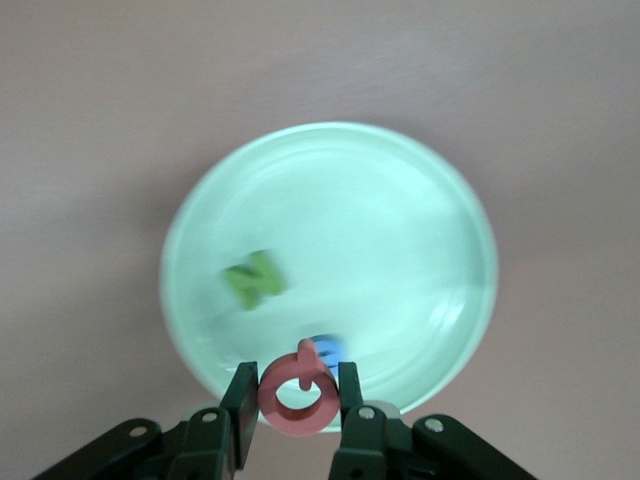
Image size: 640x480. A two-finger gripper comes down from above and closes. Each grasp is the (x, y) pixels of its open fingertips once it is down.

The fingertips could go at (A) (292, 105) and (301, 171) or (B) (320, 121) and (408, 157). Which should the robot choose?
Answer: A

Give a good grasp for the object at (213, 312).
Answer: [[357, 187], [373, 89]]

